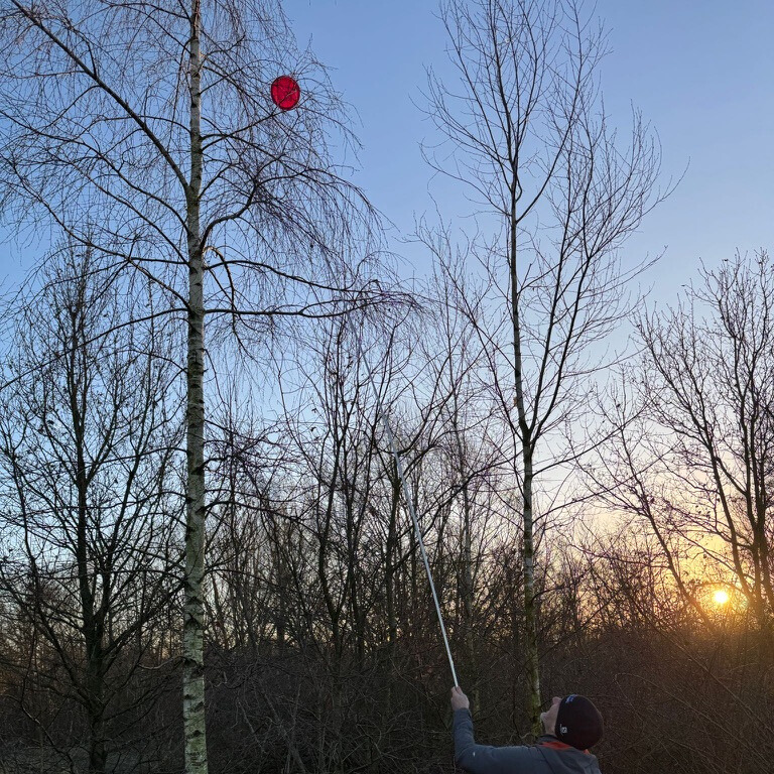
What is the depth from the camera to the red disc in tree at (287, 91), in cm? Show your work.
Edges: (285, 75), (285, 111)
True size across the view ≈ 27.9 cm
Apparent size = 111 - 75 = 36 px
Focal length ≈ 720 px
Depth = focal length × true size / apparent size = 720 × 27.9 / 36 = 558.0 cm
